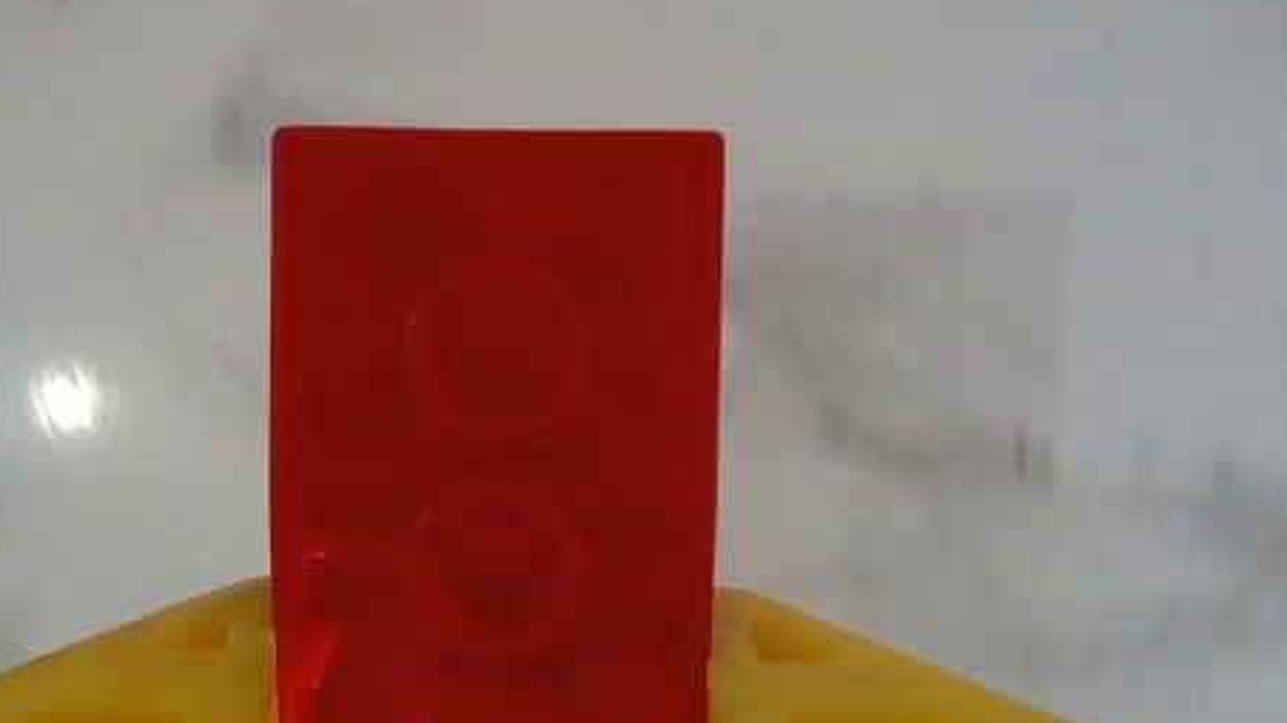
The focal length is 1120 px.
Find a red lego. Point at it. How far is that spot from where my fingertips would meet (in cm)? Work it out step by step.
Where the fingertips would meet: at (490, 652), depth ≈ 9.3 cm
Red lego: at (494, 422), depth ≈ 7.5 cm
Ahead = object depth − fingertip depth = 7.5 − 9.3 = -1.8 cm
Right of the fingertips ≈ 0.0 cm
Down from the fingertips ≈ -2.2 cm
Straight-line distance = √(ahead² + right² + down²) = √((-1.8)² + 0.0² + (-2.2)²) = 2.8 cm
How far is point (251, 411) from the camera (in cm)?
16.2
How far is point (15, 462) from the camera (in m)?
0.166
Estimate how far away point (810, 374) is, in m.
0.150
